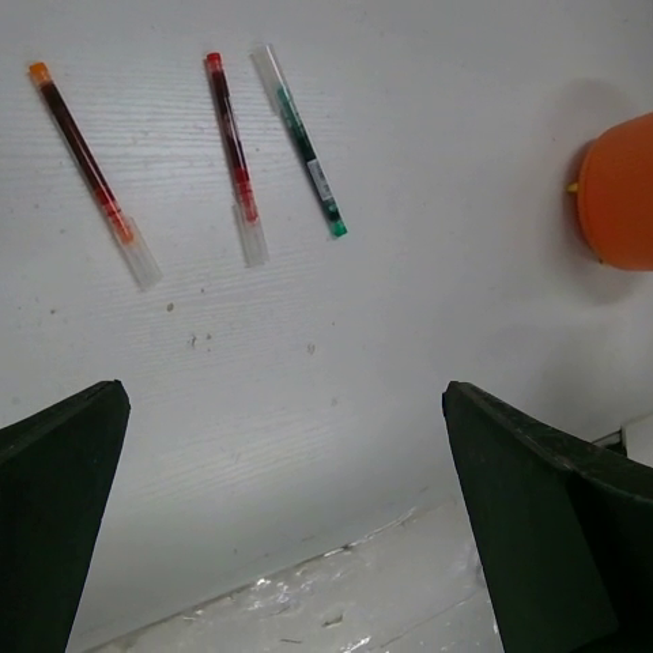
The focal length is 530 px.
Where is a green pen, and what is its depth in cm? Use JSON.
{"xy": [264, 57], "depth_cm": 36.9}
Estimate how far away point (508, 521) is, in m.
0.106
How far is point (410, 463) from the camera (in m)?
0.444
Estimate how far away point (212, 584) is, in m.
0.371
